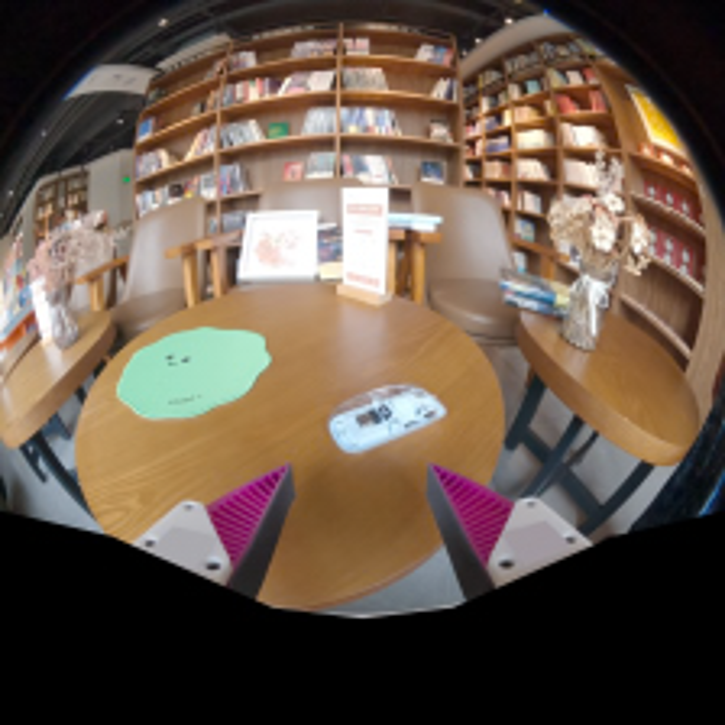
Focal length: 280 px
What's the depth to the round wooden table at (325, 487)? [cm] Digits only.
21
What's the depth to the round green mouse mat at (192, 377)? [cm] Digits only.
32
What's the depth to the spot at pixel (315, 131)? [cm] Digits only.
142
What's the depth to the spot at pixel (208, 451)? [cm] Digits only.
23
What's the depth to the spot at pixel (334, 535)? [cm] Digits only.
17
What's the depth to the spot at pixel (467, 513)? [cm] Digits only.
10
